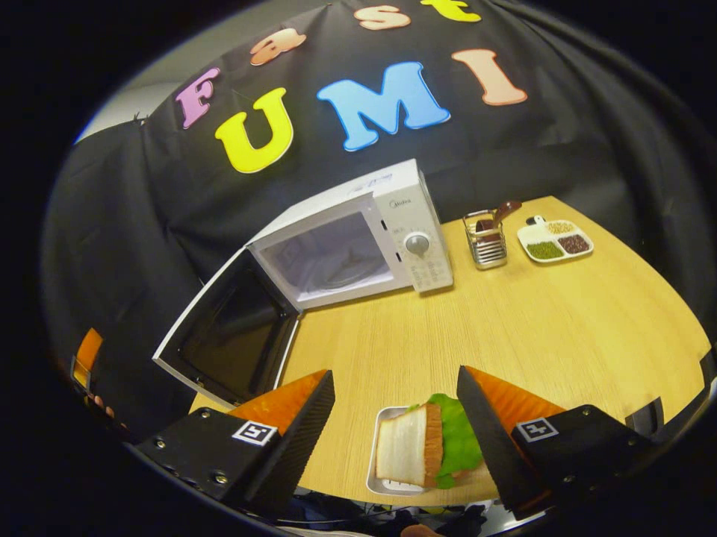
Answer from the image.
Which one is deeper in the image, the point at (344, 306) or the utensil rack at (486, 240)?
Answer:
point at (344, 306)
If you measured straight from the point at (397, 248) to the utensil rack at (486, 240) with a ruler, what would you get? In meters, please. Round it. Just the number.
Answer:
0.18
How far is it from the point at (423, 231) over to the point at (367, 354)? In meters, please. Round it. Just the number.
Answer:
0.26
Check whether the distance from the camera to the point at (367, 354) exceeds 0.2 metres. Return a boolean.
Answer:
true
